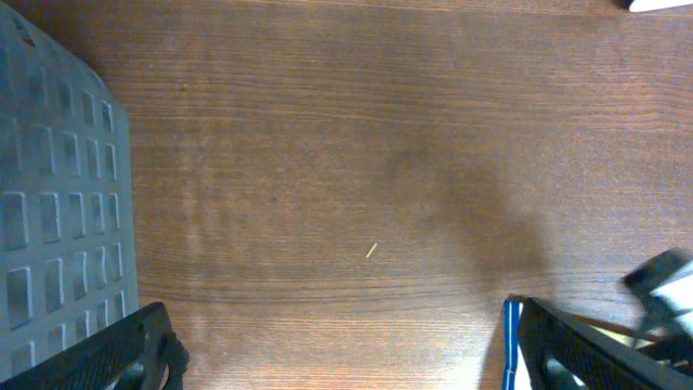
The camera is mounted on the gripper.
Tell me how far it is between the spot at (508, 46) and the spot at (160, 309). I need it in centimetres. That's roughly 34.8 cm.
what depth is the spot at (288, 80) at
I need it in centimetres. 31.8 cm from the camera.
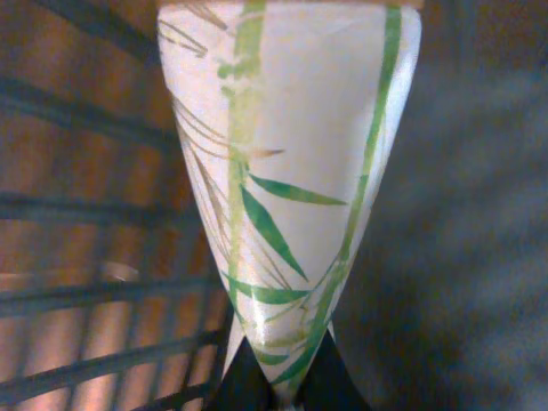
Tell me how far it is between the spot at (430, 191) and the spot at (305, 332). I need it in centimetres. That's roughly 12.8 cm.
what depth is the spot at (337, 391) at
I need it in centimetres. 6.1 cm from the camera.
